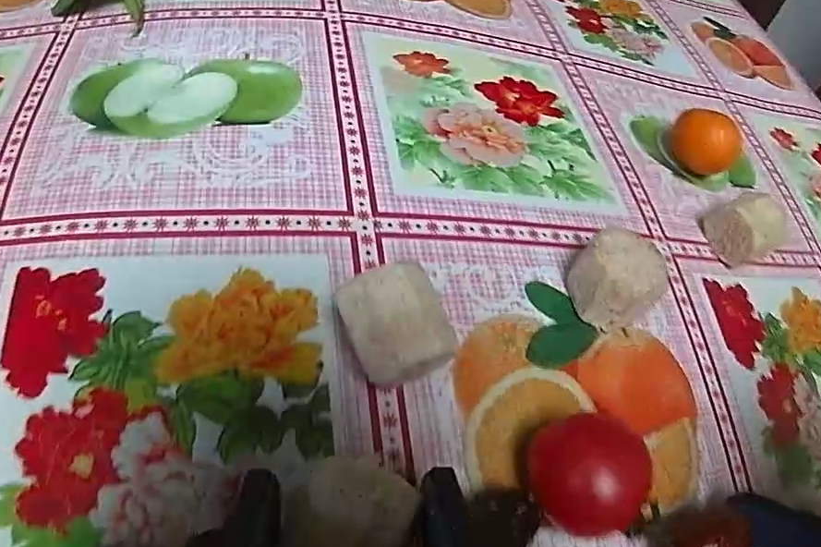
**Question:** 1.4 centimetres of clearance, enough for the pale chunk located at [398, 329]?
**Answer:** no

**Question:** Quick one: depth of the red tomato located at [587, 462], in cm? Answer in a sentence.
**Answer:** Looking through the camera, the red tomato located at [587, 462] is about 12.2 centimetres away.

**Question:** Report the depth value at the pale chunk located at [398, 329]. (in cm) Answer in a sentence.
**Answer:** The pale chunk located at [398, 329] has a depth from the camera of 13.3 centimetres.

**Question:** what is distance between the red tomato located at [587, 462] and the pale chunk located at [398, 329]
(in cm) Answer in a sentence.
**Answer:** A string stretched from the red tomato located at [587, 462] to the pale chunk located at [398, 329] would measure 5.5 centimetres.

